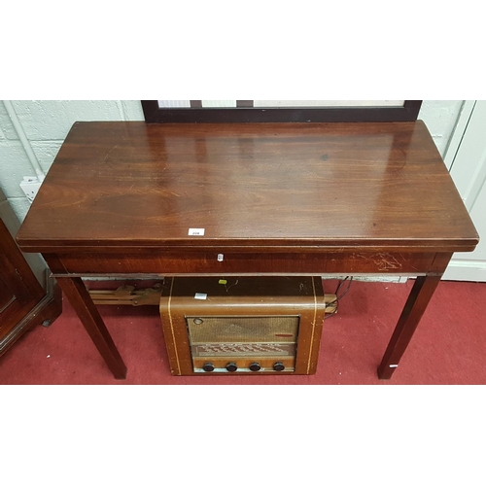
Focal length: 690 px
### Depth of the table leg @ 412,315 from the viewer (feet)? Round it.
about 6 feet

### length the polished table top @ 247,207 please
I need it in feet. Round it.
about 3 feet

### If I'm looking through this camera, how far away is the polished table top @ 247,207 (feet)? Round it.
about 5 feet

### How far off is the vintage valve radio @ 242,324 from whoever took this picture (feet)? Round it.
about 6 feet

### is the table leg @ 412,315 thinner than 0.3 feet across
yes

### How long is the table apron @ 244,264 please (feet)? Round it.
about 3 feet

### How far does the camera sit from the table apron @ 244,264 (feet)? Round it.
about 5 feet

